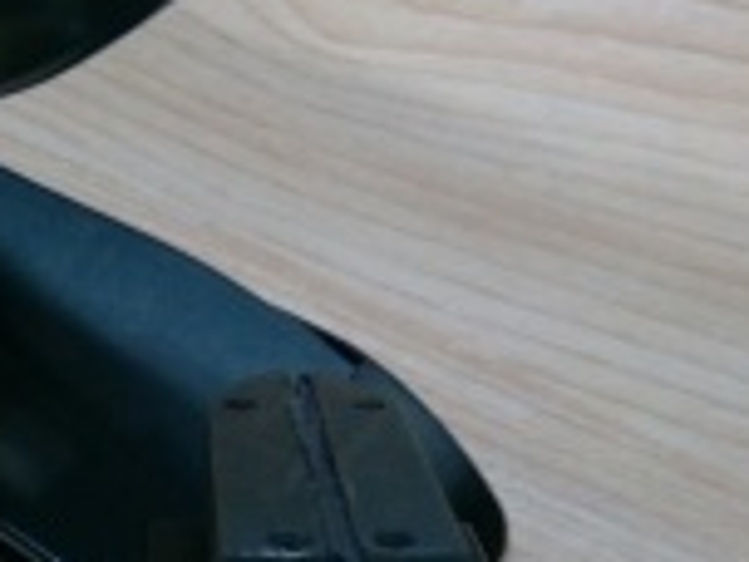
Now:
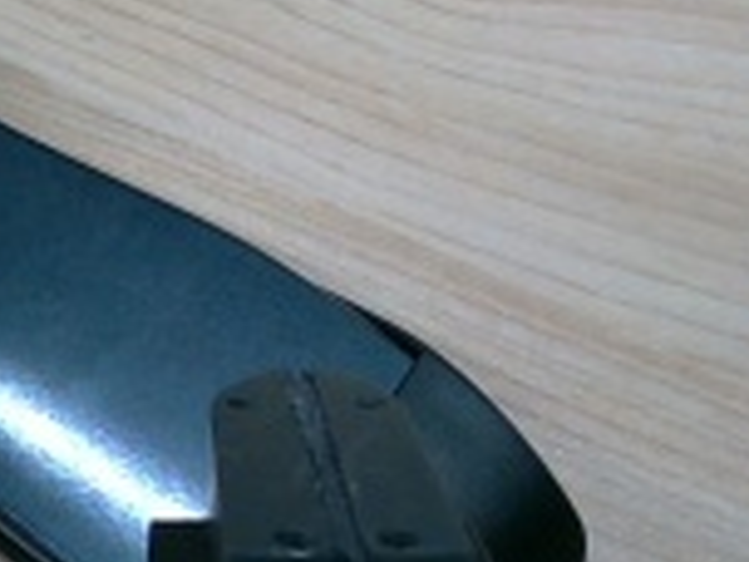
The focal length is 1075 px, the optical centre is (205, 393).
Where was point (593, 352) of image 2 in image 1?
[433, 359]
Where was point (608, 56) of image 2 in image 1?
[465, 100]
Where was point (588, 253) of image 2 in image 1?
[435, 273]
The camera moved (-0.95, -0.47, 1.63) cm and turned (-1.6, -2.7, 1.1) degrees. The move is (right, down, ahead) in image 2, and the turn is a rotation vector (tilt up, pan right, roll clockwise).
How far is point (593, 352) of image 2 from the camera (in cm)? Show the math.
Same point in image 1: (433, 359)
Lens distortion: small
Corrected for the turn = (433, 359) rotated by (1.6, 2.7, -1.1) degrees = (486, 323)
Disparity in x = 486 − 593 = -107 px
Pixels from centre = 486 − 205 = 281 px
Depth = (focal length × move right − pixels from centre × move ahead) / disparity = (1075 × (-0.95) − 281 × 1.63) / (-107) = (-1021.25 − 458.03) / (-107) = -1479.28 / (-107) = 13.8 cm
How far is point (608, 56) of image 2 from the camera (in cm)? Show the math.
Same point in image 1: (465, 100)
Lens distortion: small
Corrected for the turn = (465, 100) rotated by (1.6, 2.7, -1.1) degrees = (516, 58)
Disparity in x = 516 − 608 = -92 px
Pixels from centre = 516 − 205 = 311 px
Depth = (focal length × move right − pixels from centre × move ahead) / disparity = (1075 × (-0.95) − 311 × 1.63) / (-92) = (-1021.25 − 506.93) / (-92) = -1528.18 / (-92) = 16.6 cm
